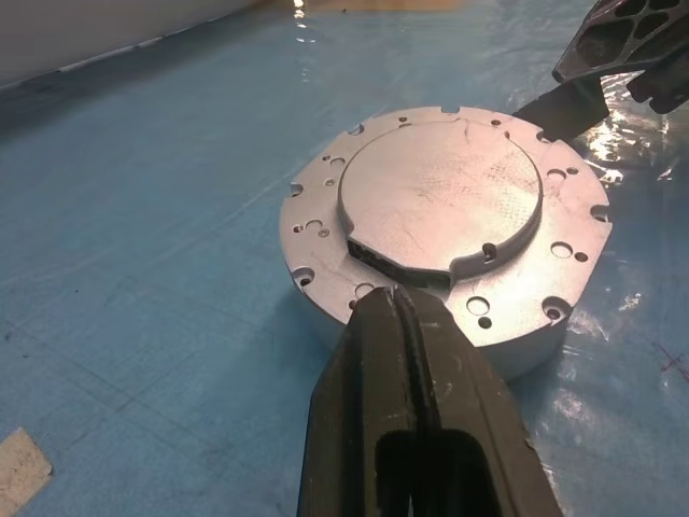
Q1. I'd like to know the distance between the spot at pixel x=53, y=195 and the spot at pixel x=355, y=253. Give it in centimeters.
A1. About 22.0 cm, straight-line.

Q2. Quick one: the spot at pixel x=651, y=225 or the spot at pixel x=355, y=253, which is farther out from the camera?
A2. That would be the spot at pixel x=651, y=225.

Q3. Camera distance of the lid at x=441, y=194 in centimeters?
A3. 12.0 cm from the camera.

Q4. Depth estimate for the spot at pixel x=243, y=177, please. Give it in centimeters.
A4. The camera is 23.1 cm from the spot at pixel x=243, y=177.

Q5. What's the z-distance of the spot at pixel x=222, y=192 from the camera in centimeters?
A5. It's about 22.1 cm away.

Q6. How far from the camera would you say the spot at pixel x=53, y=195 is in centimeters?
A6. The spot at pixel x=53, y=195 sits about 24.4 cm away.

Q7. does the spot at pixel x=89, y=139 sit closer to the lens than the spot at pixel x=61, y=416 does
A7. no

Q8. What's the straight distance from the spot at pixel x=651, y=225 over to the lid at x=441, y=194 in centimeters?
A8. Somewhere around 10.4 cm.

